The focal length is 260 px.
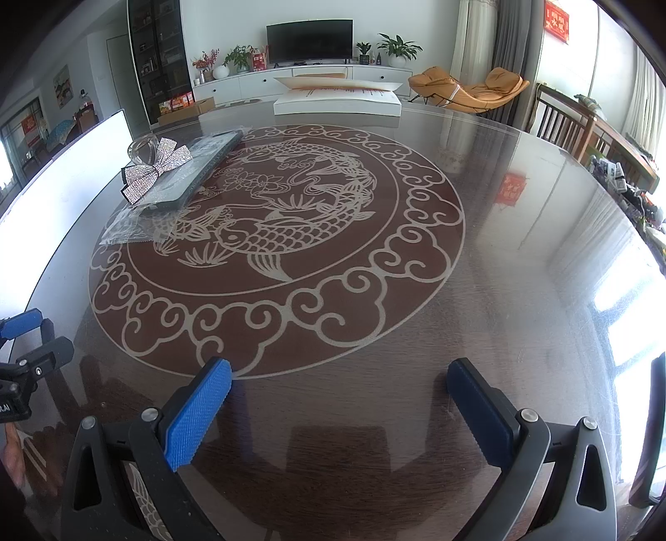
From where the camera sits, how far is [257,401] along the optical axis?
0.107 metres

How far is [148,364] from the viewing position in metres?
0.113

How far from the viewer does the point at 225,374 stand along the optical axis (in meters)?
0.104

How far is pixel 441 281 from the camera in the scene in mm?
147

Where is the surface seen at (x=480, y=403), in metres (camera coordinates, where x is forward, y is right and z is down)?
(0.076, 0.053, 0.043)

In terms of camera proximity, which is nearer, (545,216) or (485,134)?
(545,216)

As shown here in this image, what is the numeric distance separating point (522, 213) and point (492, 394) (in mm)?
205

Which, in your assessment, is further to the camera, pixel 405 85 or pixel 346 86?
pixel 405 85

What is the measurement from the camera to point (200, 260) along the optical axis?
0.158 metres

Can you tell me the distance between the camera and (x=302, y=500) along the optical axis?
0.080 meters

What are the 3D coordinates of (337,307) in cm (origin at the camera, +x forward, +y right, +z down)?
(13.7, 0.0, 1.1)

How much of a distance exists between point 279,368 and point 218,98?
3.225 m

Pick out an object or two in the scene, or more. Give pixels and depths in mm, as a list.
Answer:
- flat white box [337, 102]: 331 mm
- bow clip [156, 171]: 200 mm

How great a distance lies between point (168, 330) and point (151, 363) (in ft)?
0.076

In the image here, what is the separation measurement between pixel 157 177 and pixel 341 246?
227 millimetres

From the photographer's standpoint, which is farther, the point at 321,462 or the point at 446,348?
the point at 446,348

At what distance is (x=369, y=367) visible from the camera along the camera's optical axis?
0.117 meters

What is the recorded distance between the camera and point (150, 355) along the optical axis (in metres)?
0.117
